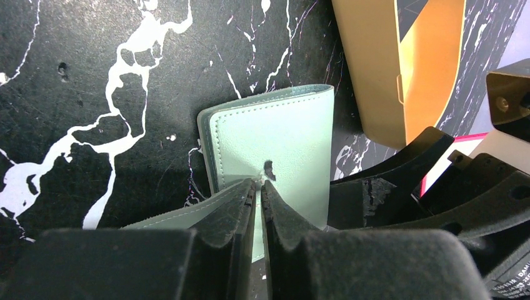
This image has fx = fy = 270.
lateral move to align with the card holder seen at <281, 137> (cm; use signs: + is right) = 1.4
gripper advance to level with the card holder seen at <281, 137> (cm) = 1.8
